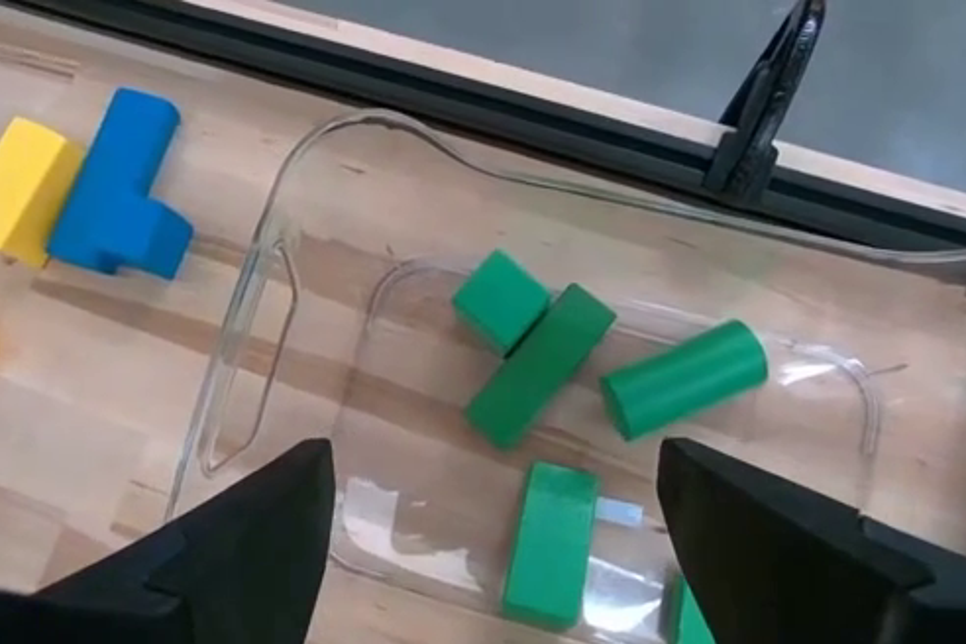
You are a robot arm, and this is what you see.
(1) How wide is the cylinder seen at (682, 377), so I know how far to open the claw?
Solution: 28 mm
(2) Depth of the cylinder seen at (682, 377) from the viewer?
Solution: 257 mm
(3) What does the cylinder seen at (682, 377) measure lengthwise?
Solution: 66 mm
